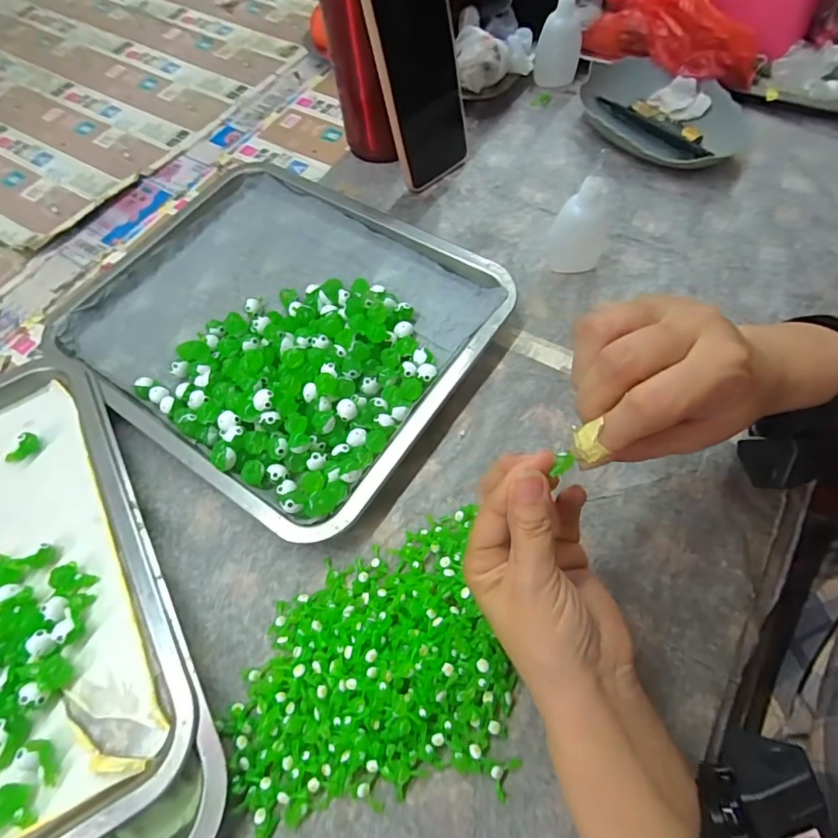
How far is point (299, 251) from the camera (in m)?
0.39
